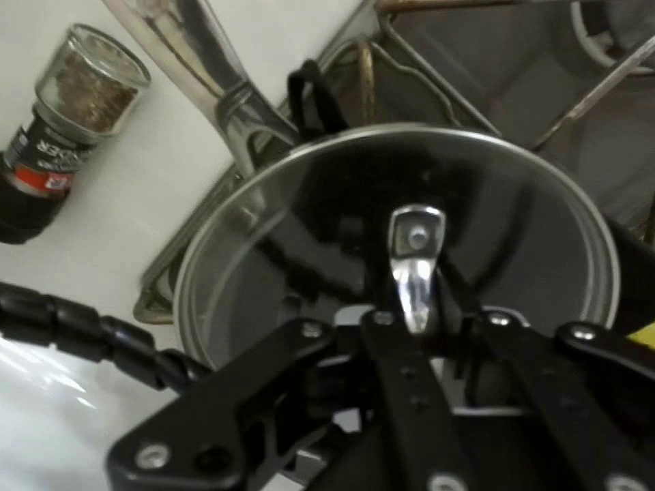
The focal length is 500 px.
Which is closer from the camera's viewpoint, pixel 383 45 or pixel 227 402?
pixel 227 402

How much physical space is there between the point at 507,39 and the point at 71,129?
23.2 centimetres

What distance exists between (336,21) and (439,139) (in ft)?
0.443

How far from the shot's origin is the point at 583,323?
0.414ft

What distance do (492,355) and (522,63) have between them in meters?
0.215

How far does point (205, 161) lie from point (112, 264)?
0.096 metres

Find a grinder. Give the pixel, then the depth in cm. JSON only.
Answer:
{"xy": [57, 129], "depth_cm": 25.0}

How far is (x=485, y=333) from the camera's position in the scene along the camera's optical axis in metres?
0.123

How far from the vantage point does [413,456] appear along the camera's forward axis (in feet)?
0.241

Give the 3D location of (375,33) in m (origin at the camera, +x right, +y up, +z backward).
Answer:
(0.025, 0.111, -0.264)

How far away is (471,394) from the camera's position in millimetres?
132

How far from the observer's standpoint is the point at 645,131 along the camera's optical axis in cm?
30.8

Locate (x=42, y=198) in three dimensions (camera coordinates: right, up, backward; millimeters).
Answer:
(-154, 25, -268)

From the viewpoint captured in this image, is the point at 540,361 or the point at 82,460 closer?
the point at 540,361

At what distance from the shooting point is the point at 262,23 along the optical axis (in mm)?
261

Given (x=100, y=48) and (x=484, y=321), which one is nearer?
(x=484, y=321)

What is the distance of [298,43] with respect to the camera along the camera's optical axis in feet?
0.870

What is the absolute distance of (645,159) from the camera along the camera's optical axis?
31.6cm
